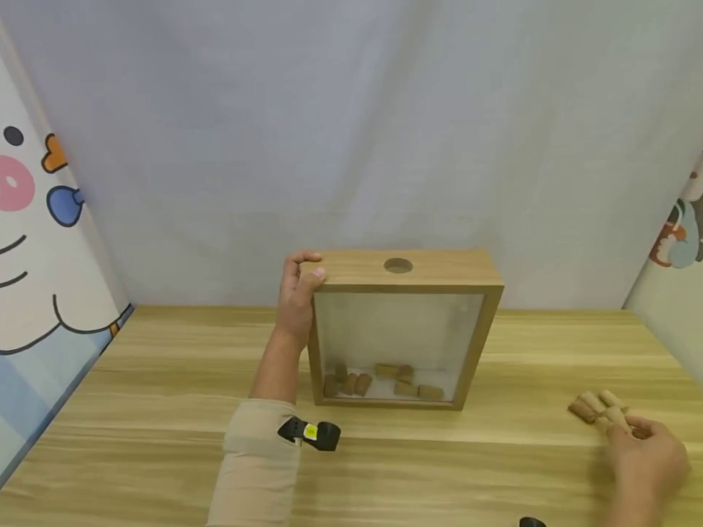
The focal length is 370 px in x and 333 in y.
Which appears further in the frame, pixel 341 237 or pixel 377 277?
pixel 341 237

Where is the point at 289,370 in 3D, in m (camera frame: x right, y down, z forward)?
(-0.067, 0.127, 0.396)

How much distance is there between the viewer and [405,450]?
0.519 metres

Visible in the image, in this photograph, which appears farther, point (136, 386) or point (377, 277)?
point (136, 386)

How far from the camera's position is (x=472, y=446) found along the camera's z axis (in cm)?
52.3

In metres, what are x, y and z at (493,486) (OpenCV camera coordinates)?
(0.175, 0.308, 0.479)

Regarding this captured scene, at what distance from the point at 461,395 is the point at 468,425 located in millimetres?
48

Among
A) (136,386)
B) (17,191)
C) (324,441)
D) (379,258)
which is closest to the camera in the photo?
(324,441)

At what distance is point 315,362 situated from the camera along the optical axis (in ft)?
1.699

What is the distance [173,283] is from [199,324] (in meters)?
0.117

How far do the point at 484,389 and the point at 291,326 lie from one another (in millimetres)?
371

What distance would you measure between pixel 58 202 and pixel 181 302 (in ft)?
1.035

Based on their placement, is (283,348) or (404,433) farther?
(404,433)

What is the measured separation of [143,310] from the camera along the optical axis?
0.778 meters

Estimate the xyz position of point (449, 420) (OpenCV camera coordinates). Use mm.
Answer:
(141, 254, 555)

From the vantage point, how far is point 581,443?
52.8 centimetres

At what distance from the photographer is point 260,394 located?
382 mm

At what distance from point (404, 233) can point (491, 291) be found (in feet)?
0.943

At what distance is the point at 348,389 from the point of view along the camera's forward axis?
1.906 feet

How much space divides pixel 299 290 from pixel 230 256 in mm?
383

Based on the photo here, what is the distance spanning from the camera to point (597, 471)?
49.7cm

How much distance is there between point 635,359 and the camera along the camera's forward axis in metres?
0.665

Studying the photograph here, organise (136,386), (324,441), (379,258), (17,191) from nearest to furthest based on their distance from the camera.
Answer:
1. (324,441)
2. (379,258)
3. (17,191)
4. (136,386)
